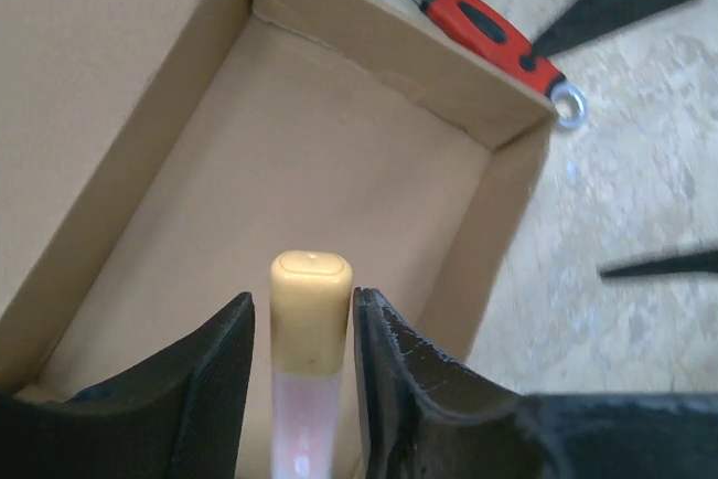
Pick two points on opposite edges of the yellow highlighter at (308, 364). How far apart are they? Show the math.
Physical span ≈ 2.1 cm
Endpoints: (271, 364), (342, 364)
Span in pixels = 342 - 271 = 71 px
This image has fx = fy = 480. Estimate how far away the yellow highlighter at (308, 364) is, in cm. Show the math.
Distance = focal length × physical span / span in pixels = 480 × 2.1 / 71 = 14.2 cm
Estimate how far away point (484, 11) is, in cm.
31.2
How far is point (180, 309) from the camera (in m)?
0.261
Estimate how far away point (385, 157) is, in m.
0.298
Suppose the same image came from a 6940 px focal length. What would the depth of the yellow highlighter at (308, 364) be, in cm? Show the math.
Distance = focal length × physical span / span in pixels = 6940 × 2.1 / 71 = 205.3 cm
